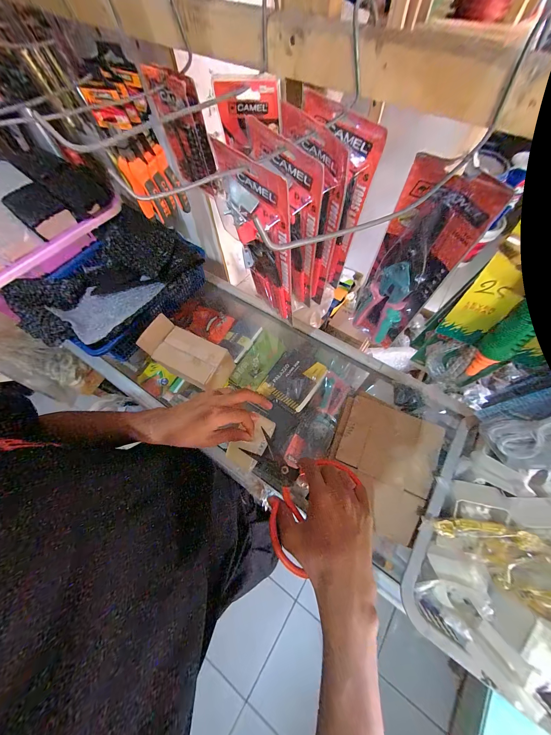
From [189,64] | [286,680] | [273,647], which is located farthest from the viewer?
[273,647]

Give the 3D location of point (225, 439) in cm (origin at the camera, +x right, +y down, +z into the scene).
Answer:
(-7.3, 10.5, 34.8)

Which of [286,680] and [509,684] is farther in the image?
[286,680]

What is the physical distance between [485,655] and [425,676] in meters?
1.42

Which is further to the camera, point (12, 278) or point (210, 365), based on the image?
point (12, 278)

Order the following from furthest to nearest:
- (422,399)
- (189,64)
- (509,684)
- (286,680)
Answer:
(286,680), (422,399), (189,64), (509,684)

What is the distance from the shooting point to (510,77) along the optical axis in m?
0.18

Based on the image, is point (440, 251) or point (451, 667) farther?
point (451, 667)

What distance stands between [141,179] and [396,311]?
482mm

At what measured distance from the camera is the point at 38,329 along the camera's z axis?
1.472 ft

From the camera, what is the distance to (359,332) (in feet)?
2.39

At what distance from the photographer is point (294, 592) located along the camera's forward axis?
1.23 m

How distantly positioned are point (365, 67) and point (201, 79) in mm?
234

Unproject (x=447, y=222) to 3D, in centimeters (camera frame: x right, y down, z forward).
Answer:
(17.5, -14.8, 24.1)

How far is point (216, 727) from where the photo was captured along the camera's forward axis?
3.252 ft

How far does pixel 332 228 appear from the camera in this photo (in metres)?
0.30

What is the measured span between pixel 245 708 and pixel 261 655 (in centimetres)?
16.7

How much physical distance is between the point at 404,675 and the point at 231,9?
7.089 feet

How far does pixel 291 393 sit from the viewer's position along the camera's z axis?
648mm

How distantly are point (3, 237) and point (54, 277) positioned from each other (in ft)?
0.32

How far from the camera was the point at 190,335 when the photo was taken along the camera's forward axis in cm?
48.1

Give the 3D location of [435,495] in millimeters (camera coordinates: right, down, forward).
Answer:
(245, 197, 363)

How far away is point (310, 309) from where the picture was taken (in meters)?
0.71
